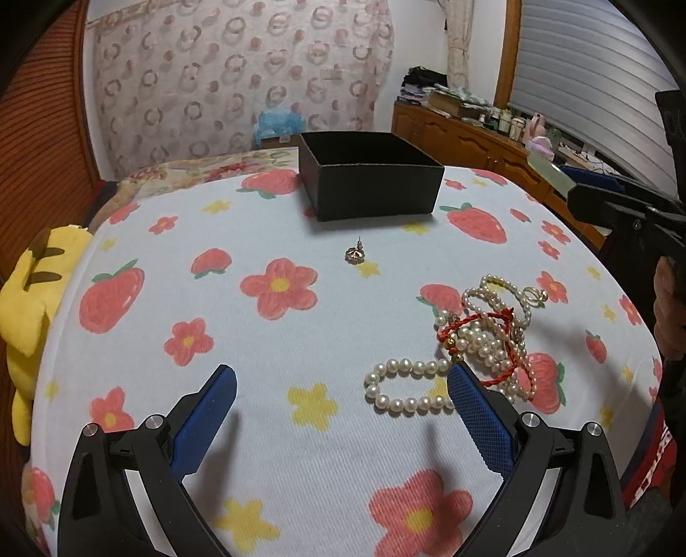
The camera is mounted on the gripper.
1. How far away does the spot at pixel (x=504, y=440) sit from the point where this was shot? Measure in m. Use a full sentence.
Seen from the camera, the spot at pixel (x=504, y=440) lies at a depth of 0.060 metres.
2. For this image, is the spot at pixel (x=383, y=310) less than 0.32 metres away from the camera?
yes
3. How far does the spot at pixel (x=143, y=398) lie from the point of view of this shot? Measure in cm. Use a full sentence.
The camera is separated from the spot at pixel (x=143, y=398) by 11.6 centimetres.
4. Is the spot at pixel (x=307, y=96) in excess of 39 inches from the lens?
yes
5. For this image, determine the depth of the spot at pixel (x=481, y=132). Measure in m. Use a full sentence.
The distance between the lens and the spot at pixel (x=481, y=132) is 1.194 metres.
